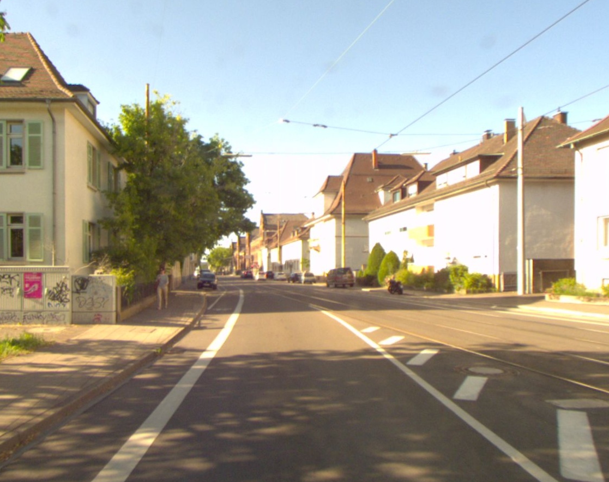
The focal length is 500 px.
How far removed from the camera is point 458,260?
122 feet

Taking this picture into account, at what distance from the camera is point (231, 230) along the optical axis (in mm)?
32008

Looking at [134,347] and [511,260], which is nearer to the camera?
[134,347]

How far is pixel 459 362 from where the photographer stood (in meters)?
8.29

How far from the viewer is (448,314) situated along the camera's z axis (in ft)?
55.3

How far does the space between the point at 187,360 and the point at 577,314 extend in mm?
14649

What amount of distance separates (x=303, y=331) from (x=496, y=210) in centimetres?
2365

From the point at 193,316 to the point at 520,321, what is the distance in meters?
10.2

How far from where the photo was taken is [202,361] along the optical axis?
360 inches

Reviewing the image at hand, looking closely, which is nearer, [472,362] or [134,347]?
[472,362]

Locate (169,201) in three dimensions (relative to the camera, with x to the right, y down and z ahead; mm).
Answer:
(-6121, -1730, 21510)

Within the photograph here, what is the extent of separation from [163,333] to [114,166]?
48.8 feet

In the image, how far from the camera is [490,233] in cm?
3337

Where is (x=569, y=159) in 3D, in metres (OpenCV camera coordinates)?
(16.21, -4.92, 34.35)

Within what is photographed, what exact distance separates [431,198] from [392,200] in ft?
34.0

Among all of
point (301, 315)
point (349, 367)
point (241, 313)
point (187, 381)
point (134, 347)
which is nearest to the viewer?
point (187, 381)

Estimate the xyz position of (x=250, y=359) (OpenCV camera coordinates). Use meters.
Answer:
(-1.01, 2.13, 8.69)

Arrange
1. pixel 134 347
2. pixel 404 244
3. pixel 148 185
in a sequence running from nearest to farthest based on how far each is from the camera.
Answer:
pixel 134 347, pixel 148 185, pixel 404 244

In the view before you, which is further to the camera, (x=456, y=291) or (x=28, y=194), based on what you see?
(x=456, y=291)

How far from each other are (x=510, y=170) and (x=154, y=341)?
27.4 m

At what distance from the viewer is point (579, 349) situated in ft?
32.8

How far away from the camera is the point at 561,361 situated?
28.3 ft

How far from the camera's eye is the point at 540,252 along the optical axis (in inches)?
1295
